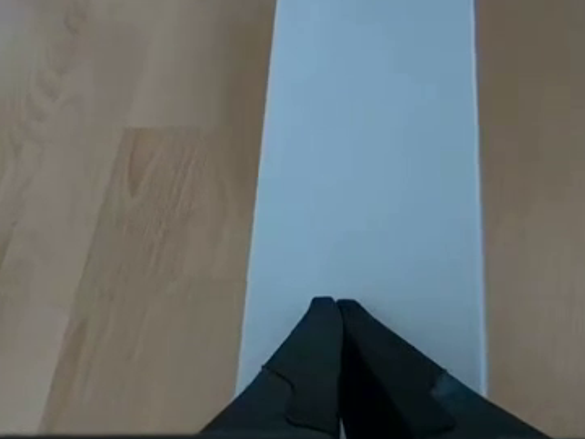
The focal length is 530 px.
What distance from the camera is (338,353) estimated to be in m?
0.081

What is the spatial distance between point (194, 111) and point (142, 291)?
7.5 cm

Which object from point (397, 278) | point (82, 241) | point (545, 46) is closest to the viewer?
point (397, 278)

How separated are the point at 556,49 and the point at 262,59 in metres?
0.106

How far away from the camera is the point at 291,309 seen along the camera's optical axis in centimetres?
11.0

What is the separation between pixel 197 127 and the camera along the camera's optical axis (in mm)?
213

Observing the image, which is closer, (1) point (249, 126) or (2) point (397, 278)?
(2) point (397, 278)

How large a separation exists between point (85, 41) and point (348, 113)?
17.4cm

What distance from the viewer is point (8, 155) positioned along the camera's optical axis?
0.240 meters

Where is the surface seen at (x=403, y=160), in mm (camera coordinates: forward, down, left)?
(115, -13, -24)

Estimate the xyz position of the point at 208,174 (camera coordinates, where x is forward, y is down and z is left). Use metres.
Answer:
(0.205, -0.017, 0.032)

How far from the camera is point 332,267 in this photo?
11.0 cm

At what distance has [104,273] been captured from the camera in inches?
8.18

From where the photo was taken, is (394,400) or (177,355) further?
(177,355)

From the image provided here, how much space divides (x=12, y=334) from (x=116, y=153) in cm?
8.6

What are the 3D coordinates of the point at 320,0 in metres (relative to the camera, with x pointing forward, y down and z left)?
(0.132, -0.054, -0.007)

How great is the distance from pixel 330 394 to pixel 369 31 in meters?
0.090

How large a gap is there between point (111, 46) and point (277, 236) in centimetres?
16.8

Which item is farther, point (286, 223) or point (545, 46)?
point (545, 46)

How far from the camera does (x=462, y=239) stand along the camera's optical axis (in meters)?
0.107

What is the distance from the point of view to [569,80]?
169mm

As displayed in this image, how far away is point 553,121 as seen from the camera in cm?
16.7

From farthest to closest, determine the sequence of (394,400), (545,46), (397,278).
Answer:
(545,46) → (397,278) → (394,400)
